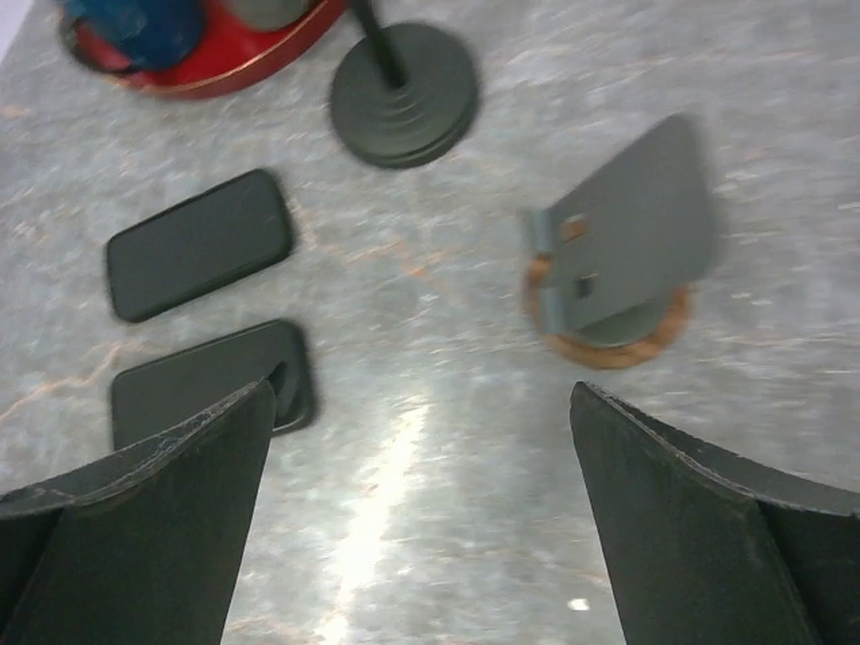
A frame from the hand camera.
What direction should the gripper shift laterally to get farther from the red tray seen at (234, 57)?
right

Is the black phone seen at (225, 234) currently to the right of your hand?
no

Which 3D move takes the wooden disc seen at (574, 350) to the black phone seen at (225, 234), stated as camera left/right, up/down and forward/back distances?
left by 230 millimeters, up by 79 millimeters, forward by 72 millimeters

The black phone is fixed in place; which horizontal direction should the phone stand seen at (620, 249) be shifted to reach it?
left

